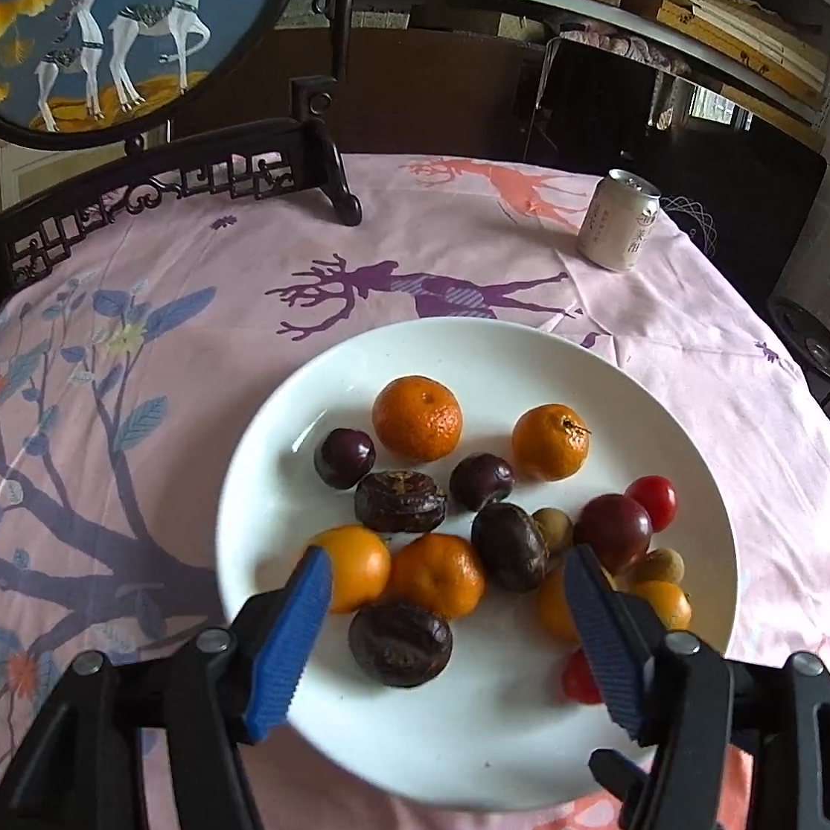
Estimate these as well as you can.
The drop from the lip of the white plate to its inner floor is 30 mm.
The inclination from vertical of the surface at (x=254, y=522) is 40 deg.
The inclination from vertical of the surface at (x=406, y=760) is 35 deg.
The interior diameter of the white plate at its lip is 242 mm.
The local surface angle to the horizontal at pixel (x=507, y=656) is 0 deg.
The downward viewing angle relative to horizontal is 52 deg.
